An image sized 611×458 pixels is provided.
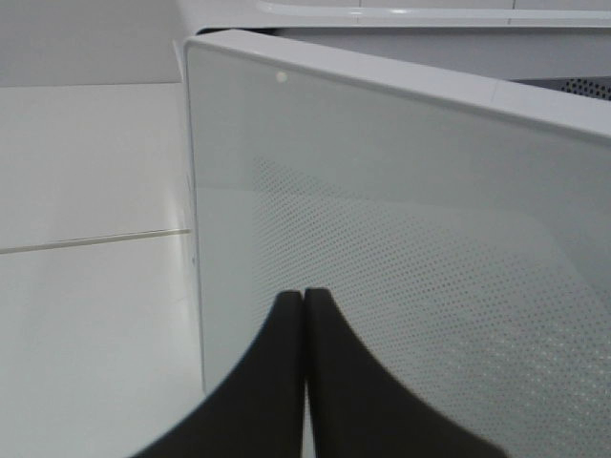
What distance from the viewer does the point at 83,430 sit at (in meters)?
0.32

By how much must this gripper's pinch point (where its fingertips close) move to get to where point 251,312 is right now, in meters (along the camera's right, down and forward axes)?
(-0.028, 0.025, 0.136)

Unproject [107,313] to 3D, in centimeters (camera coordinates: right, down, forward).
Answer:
(-17.6, 9.5, 42.6)

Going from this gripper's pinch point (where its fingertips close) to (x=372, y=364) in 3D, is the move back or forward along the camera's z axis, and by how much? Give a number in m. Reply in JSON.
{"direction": "back", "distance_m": 0.040}

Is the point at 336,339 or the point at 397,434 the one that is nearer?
the point at 397,434

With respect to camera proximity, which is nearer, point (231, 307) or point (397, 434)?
point (397, 434)

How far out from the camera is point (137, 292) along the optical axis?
45.3cm

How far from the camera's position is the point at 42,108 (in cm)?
88.6

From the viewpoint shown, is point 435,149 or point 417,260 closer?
point 435,149

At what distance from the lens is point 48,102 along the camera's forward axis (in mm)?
906

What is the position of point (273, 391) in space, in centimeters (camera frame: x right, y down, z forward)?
(-0.5, 2.9, 7.5)

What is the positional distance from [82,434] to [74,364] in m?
0.07

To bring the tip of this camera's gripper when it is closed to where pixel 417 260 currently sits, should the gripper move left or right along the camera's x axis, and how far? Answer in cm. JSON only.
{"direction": "right", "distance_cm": 4.2}

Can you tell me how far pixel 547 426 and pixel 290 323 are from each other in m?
0.12

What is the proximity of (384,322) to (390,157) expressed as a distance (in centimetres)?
7.3

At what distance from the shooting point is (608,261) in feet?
0.42

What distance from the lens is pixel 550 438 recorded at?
16.2cm

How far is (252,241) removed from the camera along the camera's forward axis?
0.763 feet

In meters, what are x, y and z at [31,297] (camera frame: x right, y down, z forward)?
(-0.253, 0.083, 0.442)

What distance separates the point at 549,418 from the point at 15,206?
61.1 centimetres

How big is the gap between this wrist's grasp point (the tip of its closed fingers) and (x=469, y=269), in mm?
69

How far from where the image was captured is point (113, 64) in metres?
0.83

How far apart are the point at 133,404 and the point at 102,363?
0.171 feet

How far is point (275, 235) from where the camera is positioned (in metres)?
0.22

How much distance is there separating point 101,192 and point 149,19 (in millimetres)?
337

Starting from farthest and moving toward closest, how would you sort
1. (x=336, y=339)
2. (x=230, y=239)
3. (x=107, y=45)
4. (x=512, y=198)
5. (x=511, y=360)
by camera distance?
(x=107, y=45) > (x=230, y=239) > (x=511, y=360) > (x=512, y=198) > (x=336, y=339)

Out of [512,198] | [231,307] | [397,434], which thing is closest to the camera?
[397,434]
